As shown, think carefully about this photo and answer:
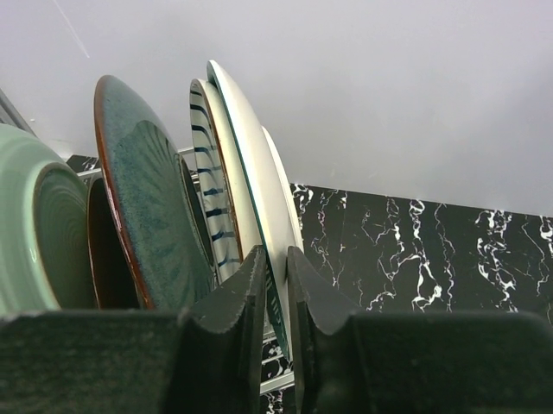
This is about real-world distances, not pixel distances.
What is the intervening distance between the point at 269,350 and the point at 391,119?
383 millimetres

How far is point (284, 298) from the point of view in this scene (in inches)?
5.99

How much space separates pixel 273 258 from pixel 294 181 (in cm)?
52.0

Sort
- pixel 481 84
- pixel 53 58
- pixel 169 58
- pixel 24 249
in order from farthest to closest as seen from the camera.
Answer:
pixel 53 58
pixel 169 58
pixel 481 84
pixel 24 249

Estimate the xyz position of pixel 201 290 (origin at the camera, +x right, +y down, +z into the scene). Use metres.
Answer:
(-0.048, 0.049, 0.210)

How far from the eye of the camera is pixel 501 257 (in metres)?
0.551

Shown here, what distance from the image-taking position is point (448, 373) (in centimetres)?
3.0

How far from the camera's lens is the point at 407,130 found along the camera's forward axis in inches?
20.59

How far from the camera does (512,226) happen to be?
0.589 meters

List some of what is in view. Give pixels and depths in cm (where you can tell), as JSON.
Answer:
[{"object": "striped plate", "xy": [207, 173]}, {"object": "teal plate", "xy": [147, 199], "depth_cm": 16.7}, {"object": "pale green plate", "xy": [34, 233], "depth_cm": 18.9}]

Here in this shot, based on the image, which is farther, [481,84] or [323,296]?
[481,84]

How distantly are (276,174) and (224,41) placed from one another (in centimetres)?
36.7

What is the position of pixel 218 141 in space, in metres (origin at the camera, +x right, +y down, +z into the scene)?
(-0.030, -0.034, 0.166)

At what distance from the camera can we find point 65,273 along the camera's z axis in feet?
0.698

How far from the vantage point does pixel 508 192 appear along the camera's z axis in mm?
579

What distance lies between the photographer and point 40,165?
8.80 inches

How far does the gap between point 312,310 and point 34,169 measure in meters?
0.220

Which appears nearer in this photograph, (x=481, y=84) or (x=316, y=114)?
(x=481, y=84)
